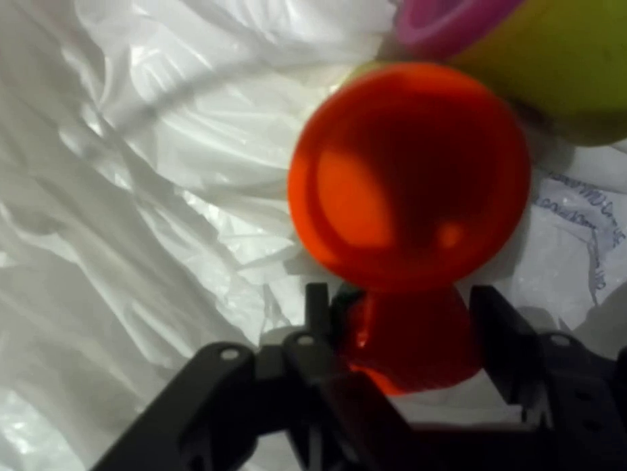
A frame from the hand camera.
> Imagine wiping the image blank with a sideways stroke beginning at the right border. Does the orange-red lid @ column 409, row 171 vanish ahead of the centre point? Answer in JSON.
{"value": "yes"}
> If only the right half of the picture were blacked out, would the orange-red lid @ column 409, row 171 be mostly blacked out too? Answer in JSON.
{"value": "yes"}
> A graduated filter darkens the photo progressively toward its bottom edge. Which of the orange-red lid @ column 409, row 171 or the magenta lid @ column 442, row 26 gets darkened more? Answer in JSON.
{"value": "the orange-red lid"}
